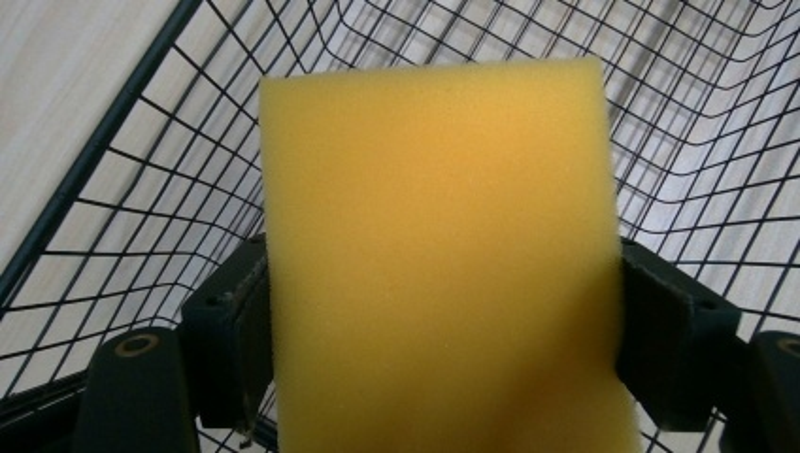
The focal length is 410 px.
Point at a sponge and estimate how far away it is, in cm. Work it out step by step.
Pixel: (438, 265)
Edges: (270, 274), (619, 254)
Apparent span = sqrt((619 - 270)^2 + (274 - 254)^2) = 350 px
Actual span ≈ 6.9 cm
Distance = focal length * actual span / apparent span = 410 * 6.9 / 350 = 8.1 cm
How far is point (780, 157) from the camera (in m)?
0.164
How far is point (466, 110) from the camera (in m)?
0.079
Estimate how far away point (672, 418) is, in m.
0.070
